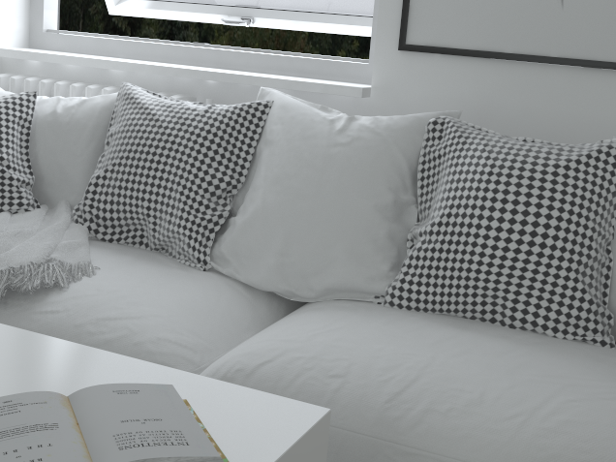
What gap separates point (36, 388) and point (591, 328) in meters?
1.14

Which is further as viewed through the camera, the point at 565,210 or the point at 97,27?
the point at 97,27

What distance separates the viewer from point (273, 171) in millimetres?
2173

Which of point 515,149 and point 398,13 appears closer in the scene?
point 515,149

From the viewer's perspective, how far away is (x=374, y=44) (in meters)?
2.67

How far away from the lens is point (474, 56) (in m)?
2.40

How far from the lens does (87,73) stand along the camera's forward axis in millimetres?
2970

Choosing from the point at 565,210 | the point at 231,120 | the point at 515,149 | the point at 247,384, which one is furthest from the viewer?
the point at 231,120

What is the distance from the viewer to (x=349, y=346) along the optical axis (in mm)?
1726

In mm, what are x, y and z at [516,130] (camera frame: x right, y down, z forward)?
(591, -285, 2404)

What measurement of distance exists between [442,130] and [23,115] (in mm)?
1192

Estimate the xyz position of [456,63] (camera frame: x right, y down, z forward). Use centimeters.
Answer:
(43, -48, 244)

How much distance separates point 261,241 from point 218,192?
0.73 ft

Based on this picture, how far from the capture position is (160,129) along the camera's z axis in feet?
7.63

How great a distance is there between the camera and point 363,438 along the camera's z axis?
1556mm

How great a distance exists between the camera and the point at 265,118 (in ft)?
7.63

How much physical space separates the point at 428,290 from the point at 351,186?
0.32 m

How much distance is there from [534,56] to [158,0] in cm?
168

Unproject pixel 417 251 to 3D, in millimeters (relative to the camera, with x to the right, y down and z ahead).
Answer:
(250, 46, 1951)

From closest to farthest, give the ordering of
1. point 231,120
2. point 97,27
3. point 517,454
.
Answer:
point 517,454 < point 231,120 < point 97,27

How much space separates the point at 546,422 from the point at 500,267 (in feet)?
1.43

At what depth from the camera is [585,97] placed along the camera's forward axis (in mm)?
2313

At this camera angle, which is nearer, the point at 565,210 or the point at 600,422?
the point at 600,422
